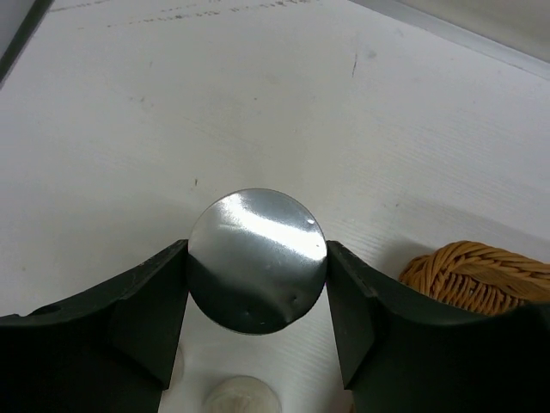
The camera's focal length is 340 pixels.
(1) Tell me the distance between the camera and the wicker tray located at (481, 271).
Solution: about 24.4 cm
(2) Which one's further back, the silver-capped jar located at (256, 245) or the white table located at (172, 103)?
Solution: the white table
(3) From the camera's viewpoint, is the point at (478, 44) closer in than the pale-capped jar located at (241, 397)?
Solution: no
(4) I need to know: is the point at (461, 69) over 70 cm from the camera?
Solution: no
(5) Checking: how far is the point at (82, 342) from my camera right now?
Solution: about 6.4 cm
(6) Length of the straight line joining the wicker tray located at (481, 271) and the white table located at (172, 103)?
Solution: about 29.0 cm
